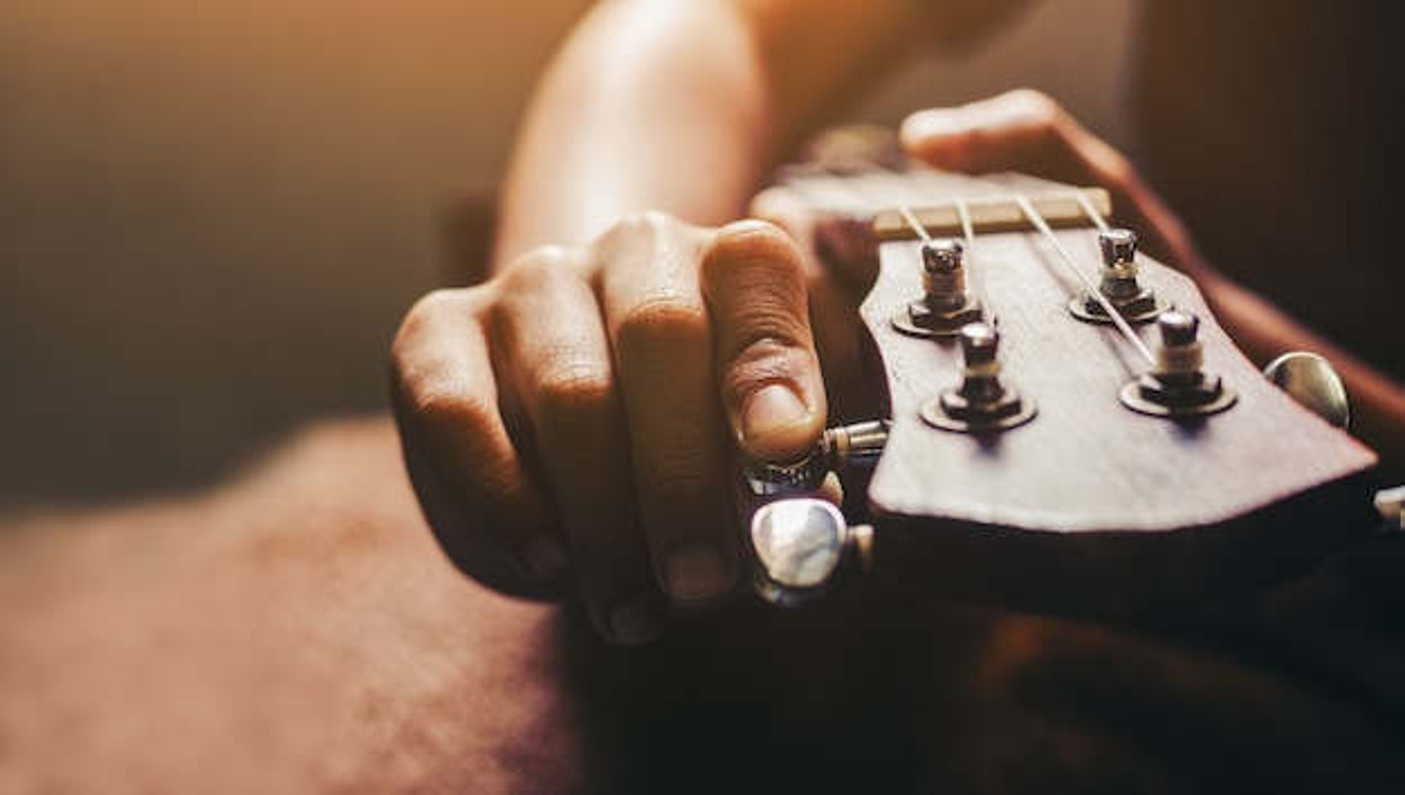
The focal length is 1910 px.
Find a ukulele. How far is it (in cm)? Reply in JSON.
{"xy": [1047, 416], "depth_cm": 35.9}
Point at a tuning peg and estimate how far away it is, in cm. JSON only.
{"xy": [822, 459], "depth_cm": 36.6}
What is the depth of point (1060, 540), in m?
0.318
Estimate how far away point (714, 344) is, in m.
0.391
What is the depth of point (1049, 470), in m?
0.337
